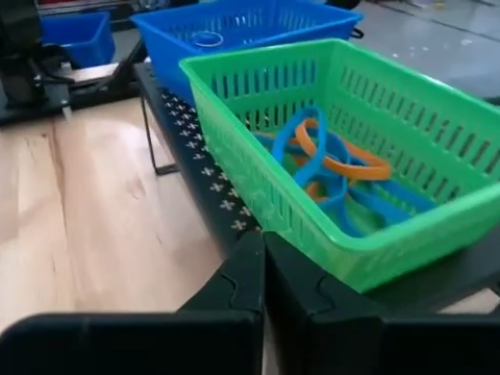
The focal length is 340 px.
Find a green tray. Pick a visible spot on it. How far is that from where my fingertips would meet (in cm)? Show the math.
Where the fingertips would meet: pixel (263, 249), depth ~ 11.0 cm
Green tray: pixel (471, 155), depth ~ 16.9 cm
Ahead = object depth - fingertip depth = 16.9 - 11.0 = 5.9 cm
Right of the fingertips ~ 11.1 cm
Down from the fingertips ~ -3.7 cm
Total distance = sqrt(ahead**2 + right**2 + down**2) = sqrt(5.9**2 + 11.1**2 + (-3.7)**2) = 13.1 cm
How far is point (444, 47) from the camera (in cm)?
288.9
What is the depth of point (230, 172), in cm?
18.9
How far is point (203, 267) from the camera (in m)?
0.32
